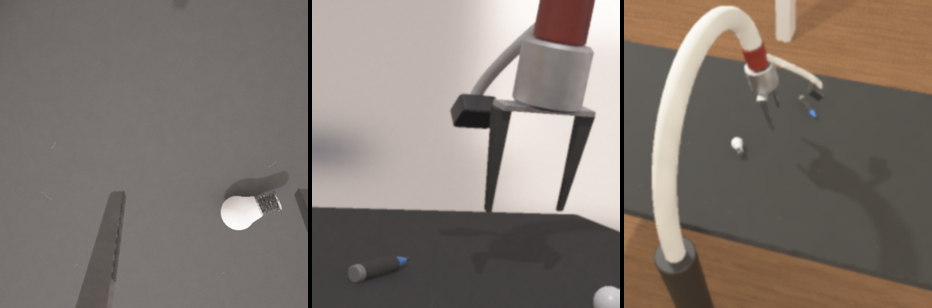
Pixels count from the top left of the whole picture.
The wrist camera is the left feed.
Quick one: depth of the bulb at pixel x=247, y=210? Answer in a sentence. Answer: The image puts the bulb at pixel x=247, y=210 at a depth of 21.2 cm.
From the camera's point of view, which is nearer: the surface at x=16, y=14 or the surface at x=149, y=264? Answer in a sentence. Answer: When the surface at x=16, y=14 and the surface at x=149, y=264 are compared by distance to the camera, the closer is the surface at x=16, y=14.
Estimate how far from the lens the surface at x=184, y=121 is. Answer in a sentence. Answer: From where the picture was taken, the surface at x=184, y=121 is about 18.8 cm away.
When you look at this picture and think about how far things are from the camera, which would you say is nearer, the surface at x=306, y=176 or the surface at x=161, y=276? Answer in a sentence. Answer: In the depth comparison of the surface at x=306, y=176 and the surface at x=161, y=276, the closer one is the surface at x=306, y=176.
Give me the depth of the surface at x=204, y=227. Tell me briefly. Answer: The depth of the surface at x=204, y=227 is 26.4 cm.
